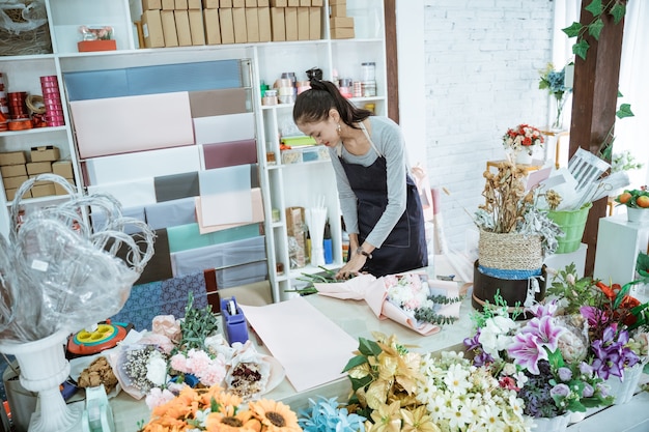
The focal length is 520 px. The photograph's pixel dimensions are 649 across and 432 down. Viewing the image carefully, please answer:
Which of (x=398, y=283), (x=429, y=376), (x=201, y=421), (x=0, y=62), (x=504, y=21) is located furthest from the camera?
(x=504, y=21)

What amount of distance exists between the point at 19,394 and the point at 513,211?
1.46m

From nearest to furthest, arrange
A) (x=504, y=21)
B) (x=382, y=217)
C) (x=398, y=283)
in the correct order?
(x=398, y=283) < (x=382, y=217) < (x=504, y=21)

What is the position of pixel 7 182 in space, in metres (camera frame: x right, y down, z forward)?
(-1.91, -0.20, 3.11)

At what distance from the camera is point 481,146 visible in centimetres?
476

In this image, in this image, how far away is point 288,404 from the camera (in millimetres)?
1301

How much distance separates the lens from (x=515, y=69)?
15.7 feet

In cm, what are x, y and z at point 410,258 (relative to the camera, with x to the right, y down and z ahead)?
(43, 22, 262)

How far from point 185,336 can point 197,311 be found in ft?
0.32

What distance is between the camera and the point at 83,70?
320 cm

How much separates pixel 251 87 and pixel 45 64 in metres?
1.28

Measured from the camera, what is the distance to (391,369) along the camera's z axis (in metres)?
1.19

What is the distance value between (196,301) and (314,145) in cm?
136

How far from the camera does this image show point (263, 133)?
3555 mm

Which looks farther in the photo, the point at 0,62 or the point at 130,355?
the point at 0,62

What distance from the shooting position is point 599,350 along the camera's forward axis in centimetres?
136

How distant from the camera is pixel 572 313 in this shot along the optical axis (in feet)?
5.06

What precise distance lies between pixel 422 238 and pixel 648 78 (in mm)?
2970

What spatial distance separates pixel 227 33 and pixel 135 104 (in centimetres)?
74

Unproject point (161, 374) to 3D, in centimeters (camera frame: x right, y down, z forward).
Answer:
(-40, 39, 127)

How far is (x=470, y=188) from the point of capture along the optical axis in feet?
15.8

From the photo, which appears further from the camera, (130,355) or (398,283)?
(398,283)

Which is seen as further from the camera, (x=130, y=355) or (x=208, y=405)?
(x=130, y=355)
